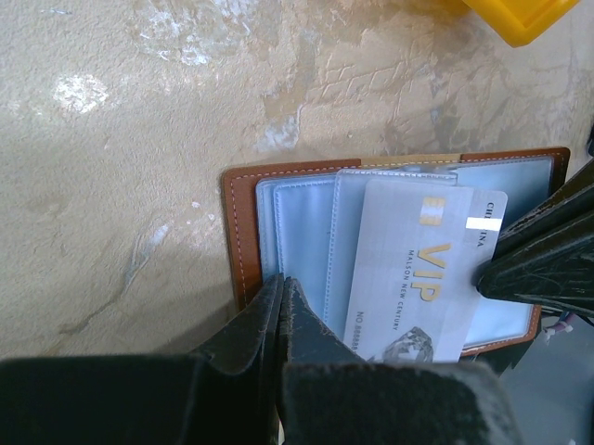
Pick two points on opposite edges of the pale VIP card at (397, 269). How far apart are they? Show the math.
True size ≈ 4.8 cm
Opposite edges: (355, 263), (469, 280)
Size in the image = √((469 - 355)² + (280 - 263)²) = 115 px
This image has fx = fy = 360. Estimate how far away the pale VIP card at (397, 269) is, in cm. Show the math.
Distance from the camera = focal length · true size / size in the image = 360 · 4.8 / 115 = 15.0 cm
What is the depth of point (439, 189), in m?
0.14
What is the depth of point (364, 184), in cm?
14.2
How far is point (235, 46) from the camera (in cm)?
13.2
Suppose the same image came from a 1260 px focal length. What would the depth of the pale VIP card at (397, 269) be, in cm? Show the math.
Distance from the camera = focal length · true size / size in the image = 1260 · 4.8 / 115 = 52.6 cm
